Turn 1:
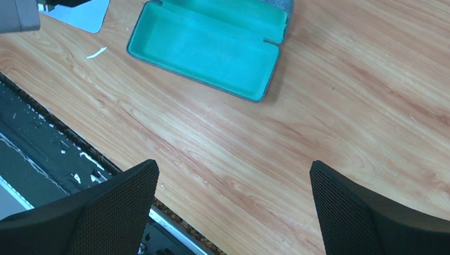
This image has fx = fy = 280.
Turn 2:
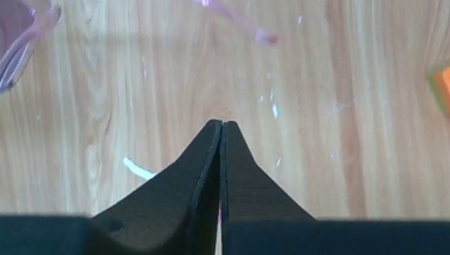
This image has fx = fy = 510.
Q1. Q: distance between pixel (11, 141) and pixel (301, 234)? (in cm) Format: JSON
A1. {"result_cm": 38.0}

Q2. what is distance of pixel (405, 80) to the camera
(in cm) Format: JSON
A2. {"result_cm": 38.2}

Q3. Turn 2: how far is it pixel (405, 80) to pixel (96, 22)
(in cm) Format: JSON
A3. {"result_cm": 23.6}

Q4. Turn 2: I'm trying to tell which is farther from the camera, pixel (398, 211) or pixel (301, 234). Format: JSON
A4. {"result": "pixel (398, 211)"}

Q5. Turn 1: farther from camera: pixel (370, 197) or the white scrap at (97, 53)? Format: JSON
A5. {"result": "white scrap at (97, 53)"}

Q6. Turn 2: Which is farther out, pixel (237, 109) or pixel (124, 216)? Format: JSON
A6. {"result": "pixel (237, 109)"}

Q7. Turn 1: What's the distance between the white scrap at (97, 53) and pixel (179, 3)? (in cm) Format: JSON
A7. {"result_cm": 14.9}

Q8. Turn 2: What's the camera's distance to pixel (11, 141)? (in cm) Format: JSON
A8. {"result_cm": 37.9}

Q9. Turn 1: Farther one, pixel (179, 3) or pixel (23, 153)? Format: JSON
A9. {"result": "pixel (23, 153)"}

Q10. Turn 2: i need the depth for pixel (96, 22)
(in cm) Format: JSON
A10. {"result_cm": 37.2}

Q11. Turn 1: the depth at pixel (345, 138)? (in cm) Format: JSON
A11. {"result_cm": 29.6}

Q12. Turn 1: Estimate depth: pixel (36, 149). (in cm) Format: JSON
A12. {"result_cm": 43.2}

